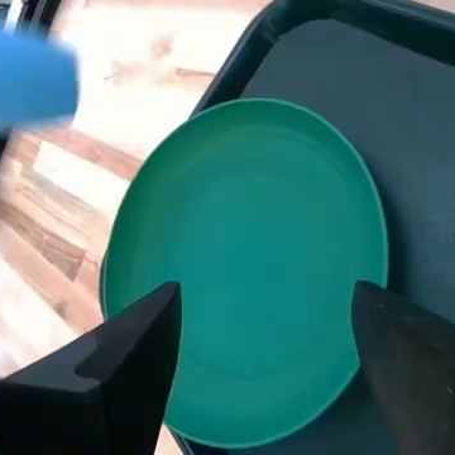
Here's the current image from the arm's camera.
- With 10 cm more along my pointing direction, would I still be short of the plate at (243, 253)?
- Yes
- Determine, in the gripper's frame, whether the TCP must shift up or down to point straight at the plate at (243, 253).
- Down
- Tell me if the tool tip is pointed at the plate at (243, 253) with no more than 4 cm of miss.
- No
